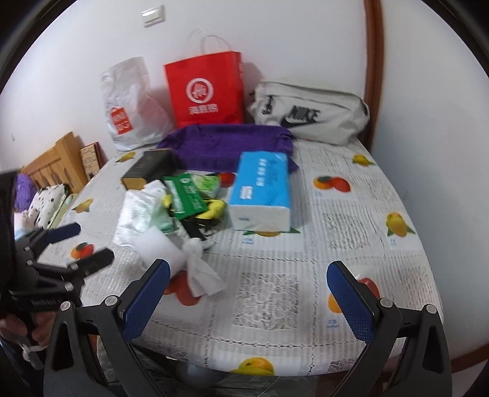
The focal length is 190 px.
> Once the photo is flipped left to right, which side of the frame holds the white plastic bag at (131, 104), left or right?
right
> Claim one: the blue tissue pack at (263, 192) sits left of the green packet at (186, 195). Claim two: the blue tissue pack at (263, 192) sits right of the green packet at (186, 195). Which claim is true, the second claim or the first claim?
the second claim
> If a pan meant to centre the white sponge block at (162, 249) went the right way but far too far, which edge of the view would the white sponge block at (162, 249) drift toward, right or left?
right
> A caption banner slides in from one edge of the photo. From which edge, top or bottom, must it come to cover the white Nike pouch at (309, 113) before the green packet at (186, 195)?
top
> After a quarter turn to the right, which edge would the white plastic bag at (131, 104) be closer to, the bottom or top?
top
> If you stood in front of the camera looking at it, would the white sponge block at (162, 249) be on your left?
no
